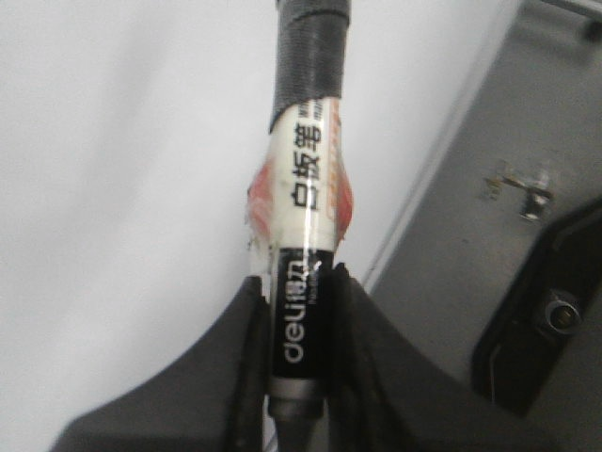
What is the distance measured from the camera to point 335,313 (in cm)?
10.7

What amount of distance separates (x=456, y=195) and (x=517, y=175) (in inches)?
5.20

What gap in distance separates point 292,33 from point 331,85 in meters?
0.018

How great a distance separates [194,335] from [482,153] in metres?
0.889

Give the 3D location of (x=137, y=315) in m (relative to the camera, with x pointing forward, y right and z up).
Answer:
(0.285, -0.101, -0.068)

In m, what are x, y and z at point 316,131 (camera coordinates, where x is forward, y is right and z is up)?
(0.117, 0.004, 0.019)

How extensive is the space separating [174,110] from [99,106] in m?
0.038

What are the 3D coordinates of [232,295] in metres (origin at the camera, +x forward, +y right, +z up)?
(0.322, -0.048, -0.063)

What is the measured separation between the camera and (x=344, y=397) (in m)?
0.090

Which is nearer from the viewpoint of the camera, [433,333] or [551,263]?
[551,263]

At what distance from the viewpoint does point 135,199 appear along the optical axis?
0.259 m

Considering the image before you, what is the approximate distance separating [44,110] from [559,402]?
30.88 inches

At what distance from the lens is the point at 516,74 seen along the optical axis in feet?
3.407

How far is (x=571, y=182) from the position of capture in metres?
0.977

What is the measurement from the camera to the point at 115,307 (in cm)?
27.4

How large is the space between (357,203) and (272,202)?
0.252 m

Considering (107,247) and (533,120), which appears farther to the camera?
(533,120)

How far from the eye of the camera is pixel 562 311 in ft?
2.576

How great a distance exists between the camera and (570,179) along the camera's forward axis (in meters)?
0.979

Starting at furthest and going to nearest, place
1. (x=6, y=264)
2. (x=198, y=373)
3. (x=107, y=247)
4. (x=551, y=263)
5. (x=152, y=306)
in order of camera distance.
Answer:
1. (x=551, y=263)
2. (x=152, y=306)
3. (x=107, y=247)
4. (x=6, y=264)
5. (x=198, y=373)

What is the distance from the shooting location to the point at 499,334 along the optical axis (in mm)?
913

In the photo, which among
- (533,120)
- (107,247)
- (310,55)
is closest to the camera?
(310,55)

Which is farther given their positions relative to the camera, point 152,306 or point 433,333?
point 433,333
